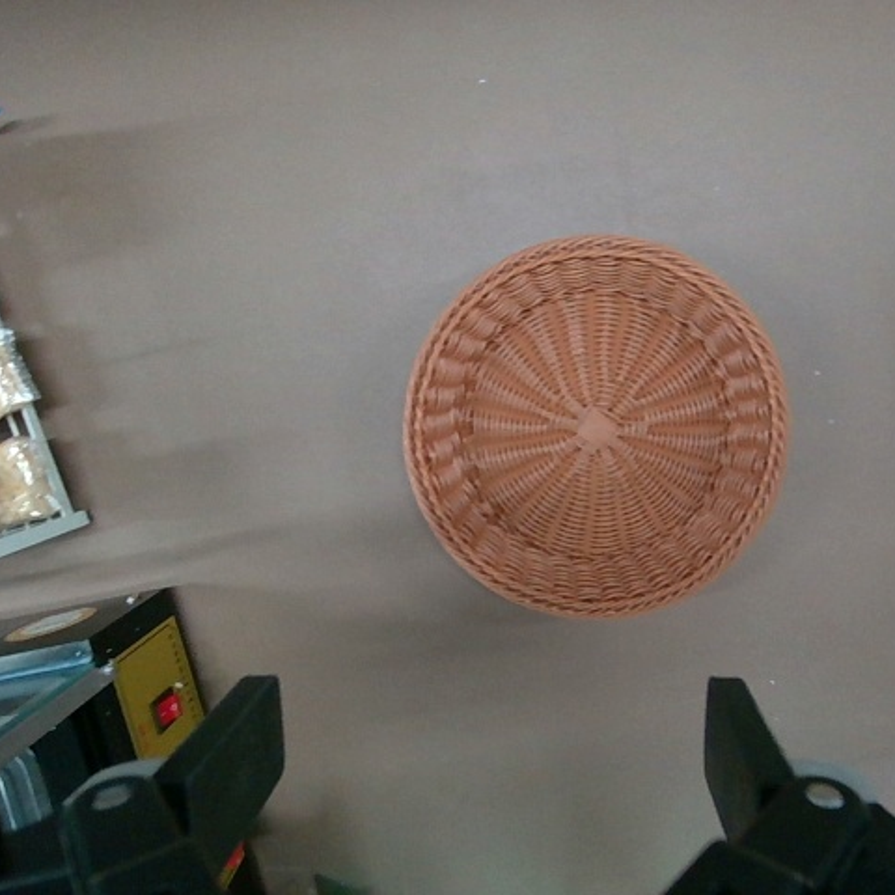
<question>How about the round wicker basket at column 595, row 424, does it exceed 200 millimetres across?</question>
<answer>yes</answer>
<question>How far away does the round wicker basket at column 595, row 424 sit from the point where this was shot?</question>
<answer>23.3 inches</answer>
